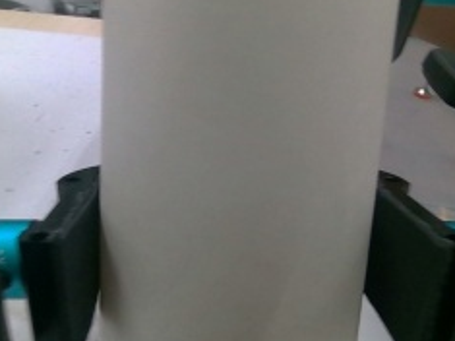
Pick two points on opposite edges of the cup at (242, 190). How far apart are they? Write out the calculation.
Real size ≈ 5.3 cm
Opposite edges: (100, 189), (373, 192)
Apparent size = sqrt((373 - 100)^2 + (192 - 189)^2) = 273 px
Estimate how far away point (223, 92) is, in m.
0.067
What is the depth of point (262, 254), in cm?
7.3
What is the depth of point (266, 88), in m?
0.066
